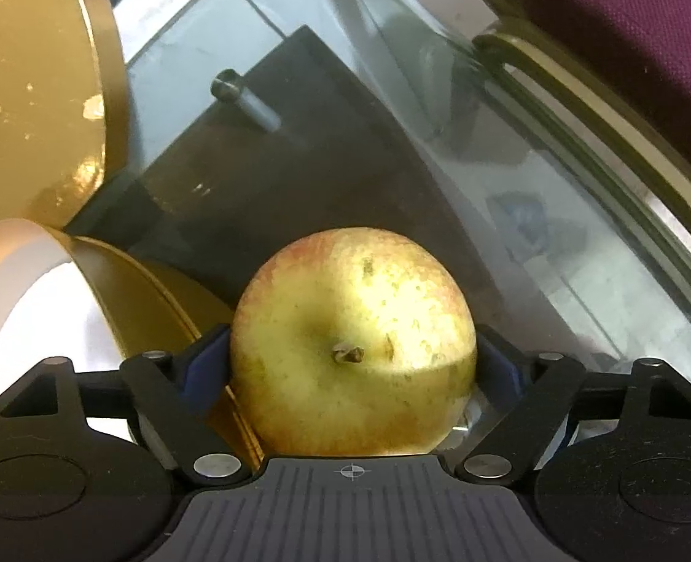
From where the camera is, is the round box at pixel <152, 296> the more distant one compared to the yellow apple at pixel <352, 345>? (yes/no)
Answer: yes
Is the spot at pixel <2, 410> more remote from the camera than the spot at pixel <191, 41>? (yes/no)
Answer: no
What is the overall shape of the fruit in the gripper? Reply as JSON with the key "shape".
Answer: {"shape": "round"}
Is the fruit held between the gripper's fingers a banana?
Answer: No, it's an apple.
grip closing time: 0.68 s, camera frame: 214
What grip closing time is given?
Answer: 0.68 s
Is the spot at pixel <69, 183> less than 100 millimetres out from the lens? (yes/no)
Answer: no
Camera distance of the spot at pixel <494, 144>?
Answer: 223 millimetres
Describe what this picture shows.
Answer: A black gripper holds a yellowish apple with a reddish blush above a glass surface, with gold-coloured round items on the left and purple fabric in the top right corner.
